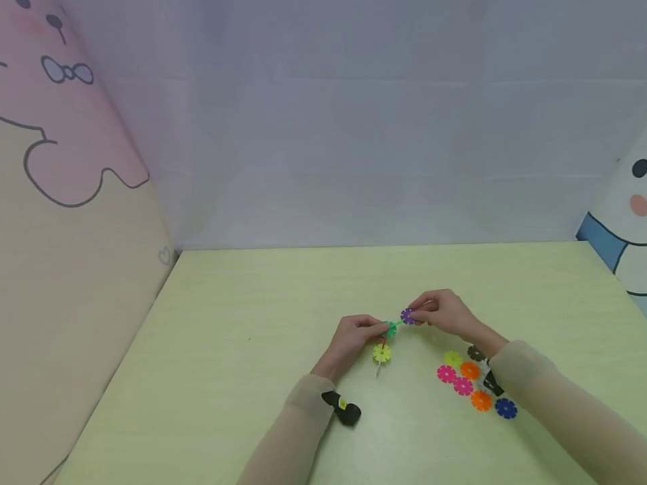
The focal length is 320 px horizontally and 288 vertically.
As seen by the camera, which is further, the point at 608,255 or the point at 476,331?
the point at 608,255

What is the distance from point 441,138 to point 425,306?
353 mm

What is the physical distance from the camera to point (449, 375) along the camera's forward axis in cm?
53.4

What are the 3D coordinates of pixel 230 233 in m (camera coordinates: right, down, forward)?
(-0.215, -0.022, 0.777)

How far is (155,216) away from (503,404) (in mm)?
785

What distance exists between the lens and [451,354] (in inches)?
22.12

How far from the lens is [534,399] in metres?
0.38

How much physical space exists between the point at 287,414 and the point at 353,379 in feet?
0.45

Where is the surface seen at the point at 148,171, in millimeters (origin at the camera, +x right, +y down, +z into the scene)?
(-358, -162, 701)

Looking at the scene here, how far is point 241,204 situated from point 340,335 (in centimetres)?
37.3

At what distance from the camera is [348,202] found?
66.5cm

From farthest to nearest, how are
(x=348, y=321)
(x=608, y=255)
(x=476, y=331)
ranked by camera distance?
(x=608, y=255) → (x=348, y=321) → (x=476, y=331)

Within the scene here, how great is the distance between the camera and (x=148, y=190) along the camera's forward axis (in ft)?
2.37

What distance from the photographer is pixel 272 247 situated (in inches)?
31.22

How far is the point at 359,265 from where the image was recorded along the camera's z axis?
771 millimetres

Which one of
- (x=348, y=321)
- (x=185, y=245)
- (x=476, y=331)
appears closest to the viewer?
(x=476, y=331)

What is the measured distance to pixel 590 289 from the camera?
2.028 feet

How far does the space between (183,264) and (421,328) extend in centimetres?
57.0

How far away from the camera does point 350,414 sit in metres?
0.50

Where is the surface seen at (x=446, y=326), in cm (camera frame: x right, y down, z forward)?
(19.5, 14.8, 49.3)

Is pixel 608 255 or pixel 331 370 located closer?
pixel 331 370

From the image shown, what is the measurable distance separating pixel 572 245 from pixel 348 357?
1.984 feet
